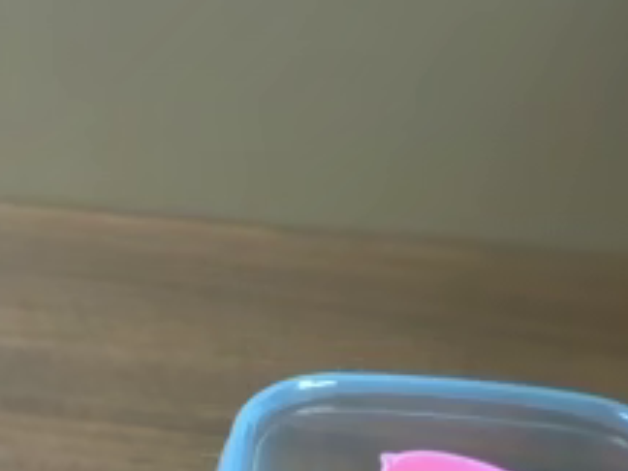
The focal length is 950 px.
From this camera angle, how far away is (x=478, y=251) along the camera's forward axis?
2.062ft

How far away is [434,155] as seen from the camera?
620 millimetres

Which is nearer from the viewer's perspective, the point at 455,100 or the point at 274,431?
the point at 274,431

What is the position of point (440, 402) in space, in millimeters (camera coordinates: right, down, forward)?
(45, 60, 339)

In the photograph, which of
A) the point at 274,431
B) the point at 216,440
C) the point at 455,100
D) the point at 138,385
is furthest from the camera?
the point at 455,100

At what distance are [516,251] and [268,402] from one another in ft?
1.150

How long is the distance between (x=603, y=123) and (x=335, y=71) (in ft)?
0.574

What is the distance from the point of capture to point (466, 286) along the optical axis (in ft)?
1.910

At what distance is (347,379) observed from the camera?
33.7 cm

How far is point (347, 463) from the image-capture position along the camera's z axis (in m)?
0.343

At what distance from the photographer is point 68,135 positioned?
24.19 inches

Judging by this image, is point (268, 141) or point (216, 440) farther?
point (268, 141)

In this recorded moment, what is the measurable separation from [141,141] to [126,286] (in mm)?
120

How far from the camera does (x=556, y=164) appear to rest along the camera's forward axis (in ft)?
2.043

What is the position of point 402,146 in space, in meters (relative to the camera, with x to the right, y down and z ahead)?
(0.057, -0.058, 0.618)

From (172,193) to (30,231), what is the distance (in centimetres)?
9.7

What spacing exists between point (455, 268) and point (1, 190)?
306 mm

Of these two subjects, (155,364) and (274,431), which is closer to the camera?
(274,431)

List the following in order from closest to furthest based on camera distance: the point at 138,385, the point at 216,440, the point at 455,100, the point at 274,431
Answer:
the point at 274,431
the point at 216,440
the point at 138,385
the point at 455,100

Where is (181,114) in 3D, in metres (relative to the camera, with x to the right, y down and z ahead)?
(-0.086, -0.078, 0.609)

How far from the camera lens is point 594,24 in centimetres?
58.4

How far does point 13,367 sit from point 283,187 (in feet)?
0.778

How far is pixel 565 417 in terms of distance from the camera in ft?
1.112
